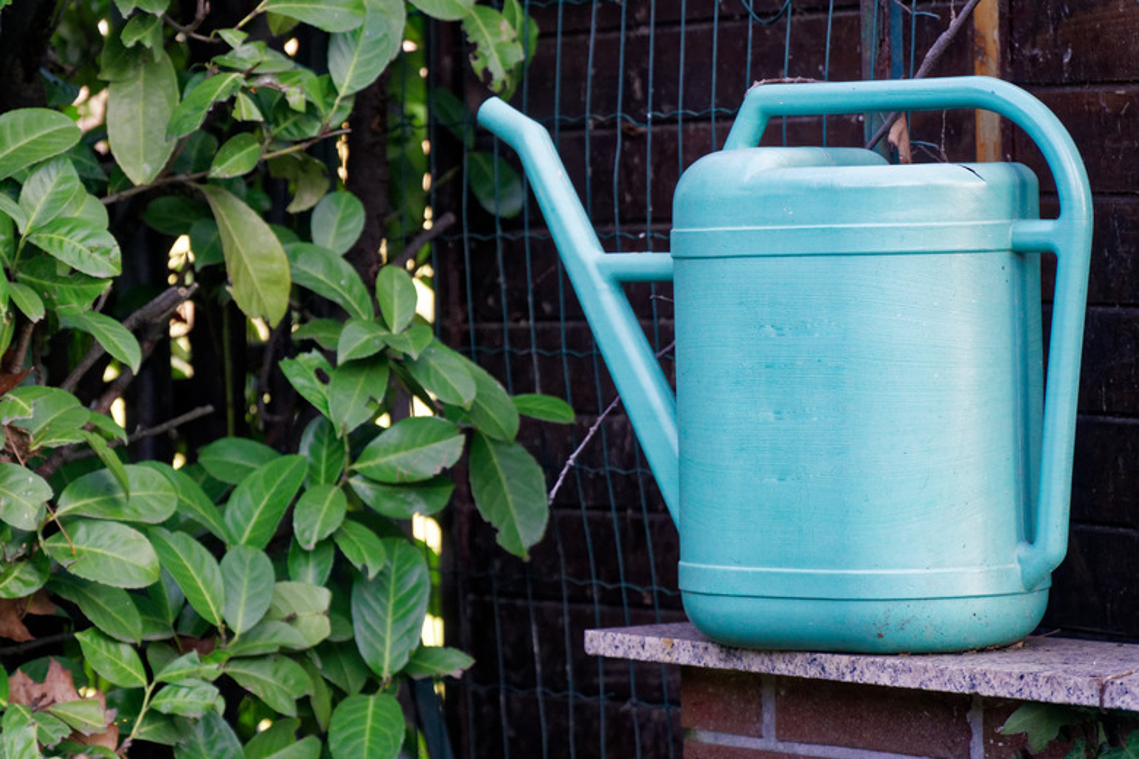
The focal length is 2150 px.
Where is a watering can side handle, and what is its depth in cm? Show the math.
Location: (1022, 238)
Opposite edges: (904, 81), (1066, 549)
Size in pixels = √((1066 - 904)² + (549 - 81)²) = 495 px
Real size ≈ 32.2 cm
Depth = focal length · real size / size in pixels = 2150 · 32.2 / 495 = 139.9 cm
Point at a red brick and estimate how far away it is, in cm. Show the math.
Location: (722, 701)
Opposite edges: (681, 689), (762, 714)
Size in pixels = √((762 - 681)² + (714 - 689)²) = 85 px
Real size ≈ 6.1 cm
Depth = focal length · real size / size in pixels = 2150 · 6.1 / 85 = 154.3 cm
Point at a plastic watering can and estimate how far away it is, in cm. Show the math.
Location: (852, 375)
Opposite edges: (764, 86), (935, 647)
Size in pixels = √((935 - 764)² + (647 - 86)²) = 586 px
Real size ≈ 38.1 cm
Depth = focal length · real size / size in pixels = 2150 · 38.1 / 586 = 139.8 cm
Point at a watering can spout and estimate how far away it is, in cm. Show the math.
Location: (602, 294)
Opposite edges: (497, 98), (678, 524)
Size in pixels = √((678 - 497)² + (524 - 98)²) = 463 px
Real size ≈ 32.8 cm
Depth = focal length · real size / size in pixels = 2150 · 32.8 / 463 = 152.3 cm
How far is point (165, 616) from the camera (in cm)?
179.8
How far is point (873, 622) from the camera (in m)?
1.392
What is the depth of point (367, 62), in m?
1.909
